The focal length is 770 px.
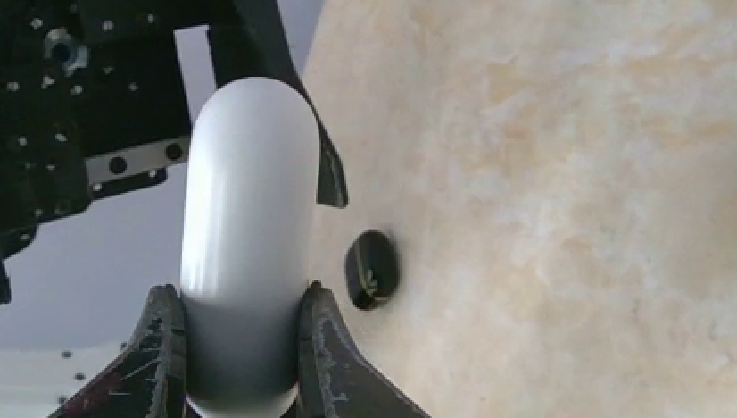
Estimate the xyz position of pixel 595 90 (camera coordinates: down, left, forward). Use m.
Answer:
(-0.060, -0.113, 0.404)

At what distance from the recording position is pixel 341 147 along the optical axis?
65.5 cm

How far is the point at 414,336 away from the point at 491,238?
9.2 centimetres

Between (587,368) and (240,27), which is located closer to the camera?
(240,27)

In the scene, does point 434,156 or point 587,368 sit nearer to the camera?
point 587,368

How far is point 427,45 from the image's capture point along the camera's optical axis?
22.08 inches

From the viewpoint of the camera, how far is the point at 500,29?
486 mm

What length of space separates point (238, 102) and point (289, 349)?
0.044 metres

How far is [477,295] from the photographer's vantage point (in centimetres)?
46.0

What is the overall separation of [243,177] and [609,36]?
0.318 metres

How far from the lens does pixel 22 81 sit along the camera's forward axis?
22.3 cm

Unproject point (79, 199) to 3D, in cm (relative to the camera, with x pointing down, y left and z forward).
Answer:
(-0.3, 9.2, 23.6)

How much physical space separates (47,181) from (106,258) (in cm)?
61.4

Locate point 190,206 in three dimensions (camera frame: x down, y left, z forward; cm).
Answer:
(0.0, 3.2, 13.5)

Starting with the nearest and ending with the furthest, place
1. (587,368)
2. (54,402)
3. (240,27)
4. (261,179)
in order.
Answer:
1. (261,179)
2. (240,27)
3. (587,368)
4. (54,402)

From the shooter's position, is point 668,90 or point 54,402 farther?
point 54,402

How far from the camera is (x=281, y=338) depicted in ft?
0.438

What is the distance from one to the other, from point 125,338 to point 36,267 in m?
0.133

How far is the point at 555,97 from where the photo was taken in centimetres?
43.1

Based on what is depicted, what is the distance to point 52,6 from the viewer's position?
23.3 centimetres

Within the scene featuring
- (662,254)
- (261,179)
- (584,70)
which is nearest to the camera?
(261,179)

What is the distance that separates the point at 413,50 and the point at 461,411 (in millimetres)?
265

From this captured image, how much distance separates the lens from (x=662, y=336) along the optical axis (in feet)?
1.126
